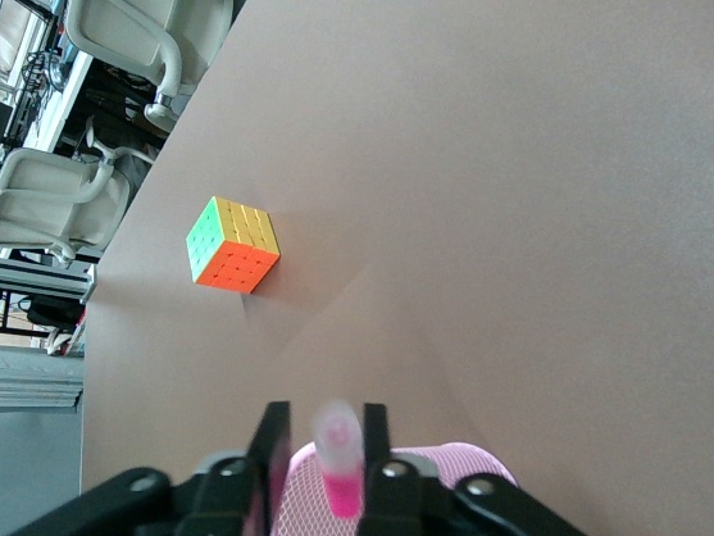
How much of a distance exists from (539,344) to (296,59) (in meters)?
0.403

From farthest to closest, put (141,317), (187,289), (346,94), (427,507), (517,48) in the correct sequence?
(141,317) → (187,289) → (346,94) → (517,48) → (427,507)

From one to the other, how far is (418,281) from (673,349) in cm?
15.6

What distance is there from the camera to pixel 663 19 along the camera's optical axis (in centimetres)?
24.9

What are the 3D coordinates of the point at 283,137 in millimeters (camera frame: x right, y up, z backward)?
(-75, 134, -510)

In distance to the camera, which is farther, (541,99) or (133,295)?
(133,295)

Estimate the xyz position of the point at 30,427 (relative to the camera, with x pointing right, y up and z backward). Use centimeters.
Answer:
(-79.5, -38.8, -119.7)

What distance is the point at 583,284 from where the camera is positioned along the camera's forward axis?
253 millimetres

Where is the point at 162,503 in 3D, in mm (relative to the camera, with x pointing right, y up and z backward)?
(-43, -51, -108)

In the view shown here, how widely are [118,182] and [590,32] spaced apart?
1.774 m

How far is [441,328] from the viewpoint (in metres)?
0.313

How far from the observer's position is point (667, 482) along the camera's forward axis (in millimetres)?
210

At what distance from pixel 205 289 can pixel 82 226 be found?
1.500 metres

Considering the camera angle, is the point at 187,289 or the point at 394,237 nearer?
the point at 394,237

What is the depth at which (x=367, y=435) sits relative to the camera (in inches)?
5.49

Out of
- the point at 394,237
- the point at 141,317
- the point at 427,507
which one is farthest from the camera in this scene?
the point at 141,317

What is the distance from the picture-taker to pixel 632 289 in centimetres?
23.5

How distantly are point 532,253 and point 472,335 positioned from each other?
6.0cm

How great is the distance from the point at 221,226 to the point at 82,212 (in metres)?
1.600

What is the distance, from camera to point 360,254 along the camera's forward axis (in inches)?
15.13

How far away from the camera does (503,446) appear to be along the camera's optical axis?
26.7cm

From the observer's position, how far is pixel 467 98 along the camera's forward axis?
337 mm

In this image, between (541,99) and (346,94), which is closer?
(541,99)
